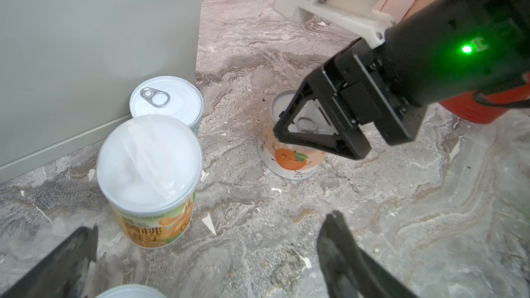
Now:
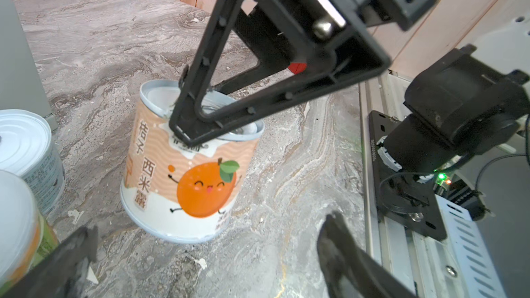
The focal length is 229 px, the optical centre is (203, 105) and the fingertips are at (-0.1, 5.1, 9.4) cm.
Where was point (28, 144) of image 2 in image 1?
[187, 107]
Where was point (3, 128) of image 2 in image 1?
[171, 90]
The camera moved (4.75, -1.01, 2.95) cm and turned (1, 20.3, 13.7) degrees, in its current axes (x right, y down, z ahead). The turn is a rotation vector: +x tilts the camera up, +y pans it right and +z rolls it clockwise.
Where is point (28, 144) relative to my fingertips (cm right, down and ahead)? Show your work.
Same point in image 1: (187, 107)
Lens distortion: small
With the camera's turn undone = (187, 107) rotated by (-1, -20.3, -13.7) degrees = (102, 126)
Shift in x = 102 - 28 = 74 px
Pixels from centre = 102 - 203 = -101 px
Depth = (focal length * move right - pixels from centre * move ahead) / shift = (229 * 4.75 - (-101) * 2.95) / 74 = (1087.75 - (-297.95)) / 74 = 1385.7 / 74 = 18.7 cm
Right of the camera ~ -14.3 cm
Down from the camera ~ 3.0 cm
Offset = (right, down, depth) - fingertips = (-14.3, 3.0, 18.7) - (-0.1, 5.1, 9.4) = (-14.2, -2.1, 9.3) cm
Would closing now pinch that exact spot? no
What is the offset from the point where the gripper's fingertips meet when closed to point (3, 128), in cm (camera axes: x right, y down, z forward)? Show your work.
Same point in image 1: (171, 90)
Lens distortion: small
With the camera's turn undone = (171, 90) rotated by (-1, -20.3, -13.7) degrees = (78, 112)
Shift in x = 78 - 3 = 75 px
Pixels from centre = 78 - 203 = -125 px
Depth = (focal length * move right - pixels from centre * move ahead) / shift = (229 * 4.75 - (-125) * 2.95) / 75 = (1087.75 - (-368.75)) / 75 = 1456.5 / 75 = 19.4 cm
Right of the camera ~ -17.0 cm
Down from the camera ~ 1.8 cm
Offset = (right, down, depth) - fingertips = (-17.0, 1.8, 19.4) - (-0.1, 5.1, 9.4) = (-16.9, -3.3, 10.0) cm
Would closing now pinch that exact spot? no
